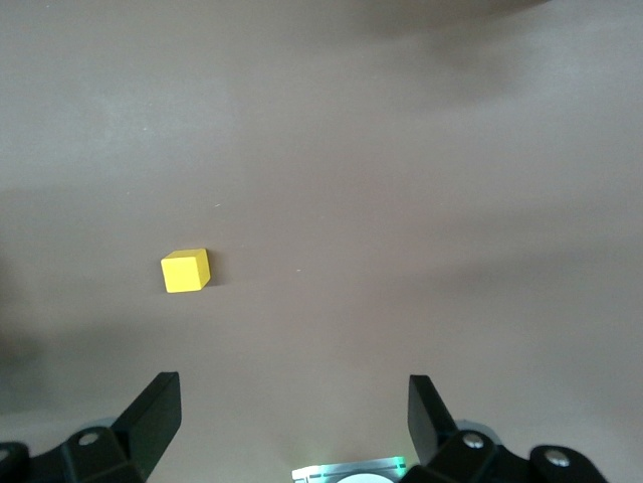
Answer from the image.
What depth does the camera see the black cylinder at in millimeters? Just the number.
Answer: no black cylinder in this image
